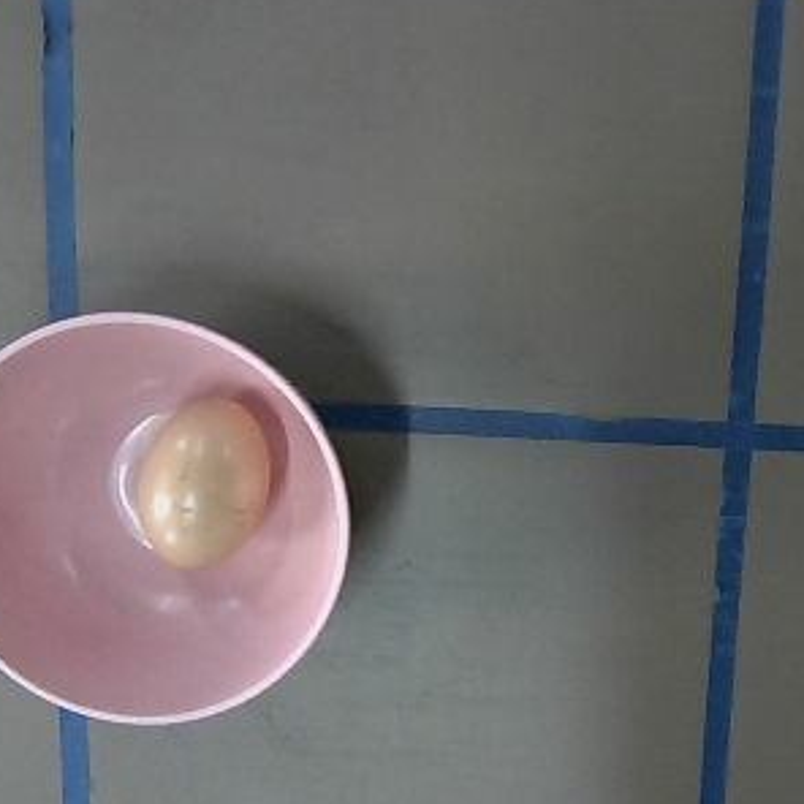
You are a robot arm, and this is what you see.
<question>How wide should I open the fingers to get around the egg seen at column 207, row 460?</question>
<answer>4.6 centimeters</answer>
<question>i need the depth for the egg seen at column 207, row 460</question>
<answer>42.1 centimeters</answer>
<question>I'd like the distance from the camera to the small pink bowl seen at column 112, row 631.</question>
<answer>43.5 centimeters</answer>
